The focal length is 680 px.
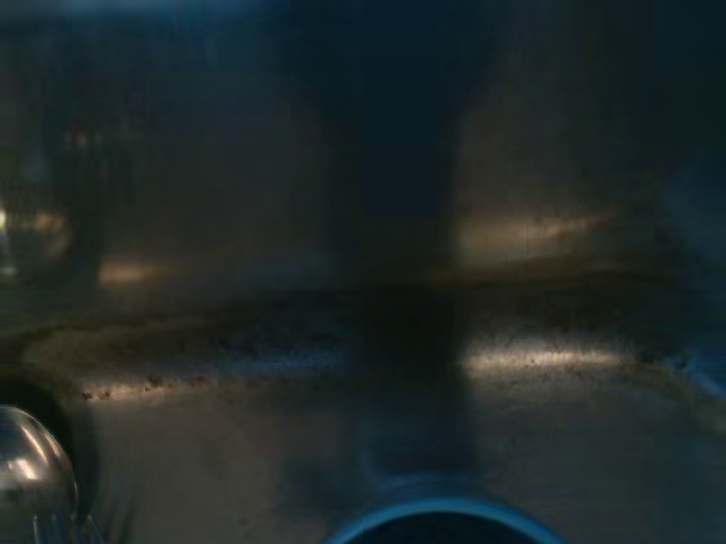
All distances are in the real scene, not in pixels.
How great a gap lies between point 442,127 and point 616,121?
67mm

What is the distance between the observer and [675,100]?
26.7 cm

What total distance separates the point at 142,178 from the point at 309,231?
71 millimetres

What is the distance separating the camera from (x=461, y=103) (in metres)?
0.271

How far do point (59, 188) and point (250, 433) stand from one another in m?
0.124

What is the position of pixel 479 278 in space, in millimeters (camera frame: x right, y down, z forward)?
(41, 1, 261)

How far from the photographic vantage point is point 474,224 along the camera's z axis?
0.867 feet

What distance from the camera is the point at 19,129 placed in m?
0.280

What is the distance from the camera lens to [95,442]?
261 mm

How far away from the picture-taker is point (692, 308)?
256 millimetres

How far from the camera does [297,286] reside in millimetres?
264

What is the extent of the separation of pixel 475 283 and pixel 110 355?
14.4cm

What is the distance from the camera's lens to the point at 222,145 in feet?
0.896

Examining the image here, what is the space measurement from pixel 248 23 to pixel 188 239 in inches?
3.65

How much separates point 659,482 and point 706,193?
110 millimetres

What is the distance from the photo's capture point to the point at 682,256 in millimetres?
259

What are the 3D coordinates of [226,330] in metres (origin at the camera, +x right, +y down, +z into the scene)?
(-0.057, 0.021, 0.263)

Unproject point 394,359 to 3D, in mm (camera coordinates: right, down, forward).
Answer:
(8, 32, 259)
